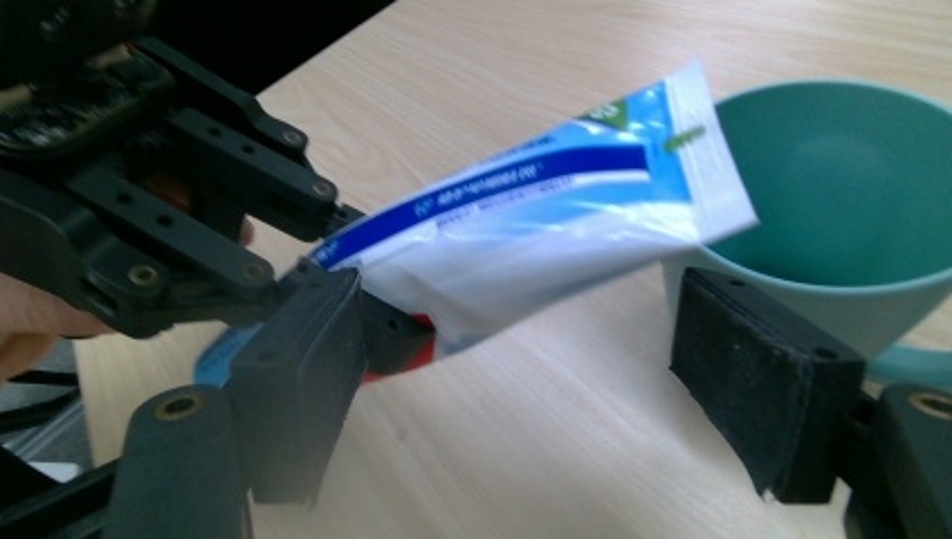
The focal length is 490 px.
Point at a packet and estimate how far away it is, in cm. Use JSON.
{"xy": [616, 192], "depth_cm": 9.5}
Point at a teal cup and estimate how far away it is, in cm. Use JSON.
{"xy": [840, 142], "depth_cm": 17.2}
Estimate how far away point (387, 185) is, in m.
0.359
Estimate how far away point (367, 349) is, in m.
0.125
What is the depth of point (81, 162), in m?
0.115
